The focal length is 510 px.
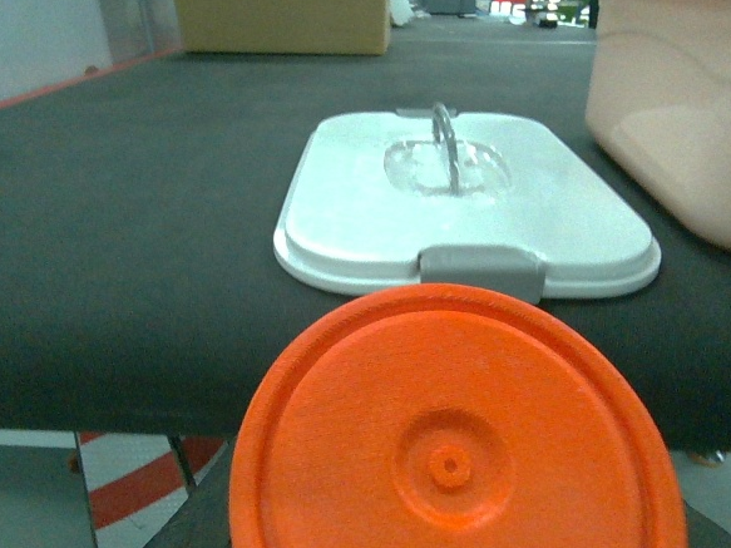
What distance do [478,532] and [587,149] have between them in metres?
0.507

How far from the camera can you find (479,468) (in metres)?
0.064

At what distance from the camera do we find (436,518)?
6.2 cm

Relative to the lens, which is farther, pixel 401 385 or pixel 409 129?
pixel 409 129

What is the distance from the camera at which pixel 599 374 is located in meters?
0.065

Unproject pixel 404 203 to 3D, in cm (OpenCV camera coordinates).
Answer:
(2.7, -4.9, 35.4)

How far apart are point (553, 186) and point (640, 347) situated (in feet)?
0.522

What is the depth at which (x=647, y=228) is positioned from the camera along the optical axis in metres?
0.312

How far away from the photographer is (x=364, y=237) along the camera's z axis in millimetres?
309

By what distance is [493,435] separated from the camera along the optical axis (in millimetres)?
64

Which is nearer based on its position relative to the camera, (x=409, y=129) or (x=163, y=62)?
(x=409, y=129)

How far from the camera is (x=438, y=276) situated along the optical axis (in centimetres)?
27.6

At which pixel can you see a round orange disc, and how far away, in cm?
(454, 447), 6.4 cm

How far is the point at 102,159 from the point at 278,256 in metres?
0.286

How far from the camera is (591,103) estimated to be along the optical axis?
1.628ft

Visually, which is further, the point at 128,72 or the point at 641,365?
the point at 128,72

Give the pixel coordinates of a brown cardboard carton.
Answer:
(281, 14)

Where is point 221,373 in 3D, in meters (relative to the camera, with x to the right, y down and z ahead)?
(-0.073, 0.050, 0.253)

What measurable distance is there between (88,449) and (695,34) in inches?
29.45
